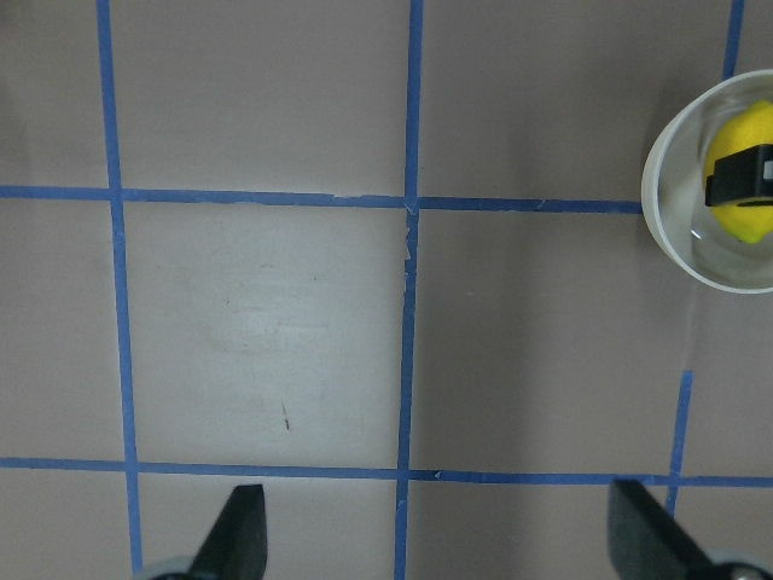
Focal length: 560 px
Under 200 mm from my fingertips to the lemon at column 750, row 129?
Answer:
no
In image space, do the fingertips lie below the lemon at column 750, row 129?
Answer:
yes
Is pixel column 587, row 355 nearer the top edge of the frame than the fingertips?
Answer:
yes
